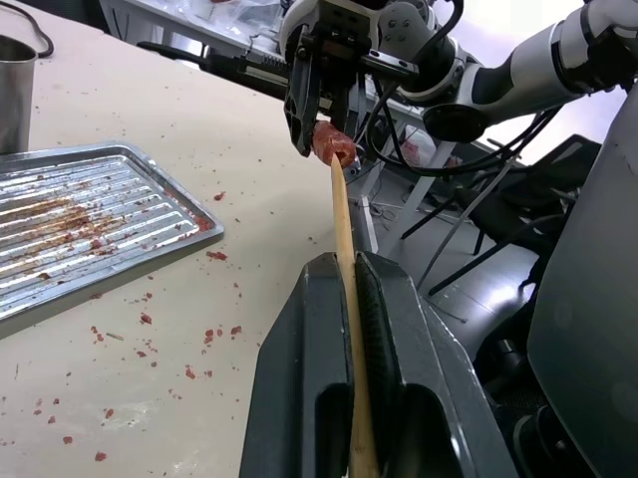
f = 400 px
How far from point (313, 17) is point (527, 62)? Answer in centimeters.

Close to 21.5 cm.

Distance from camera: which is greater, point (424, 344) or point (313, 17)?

The more distant is point (313, 17).

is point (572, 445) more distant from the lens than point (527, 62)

nope

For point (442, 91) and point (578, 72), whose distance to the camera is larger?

point (442, 91)

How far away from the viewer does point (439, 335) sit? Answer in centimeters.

6.7 cm.

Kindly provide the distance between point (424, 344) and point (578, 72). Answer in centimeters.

Around 34.5 cm.

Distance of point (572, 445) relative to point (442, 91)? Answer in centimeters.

Approximately 31.3 cm.

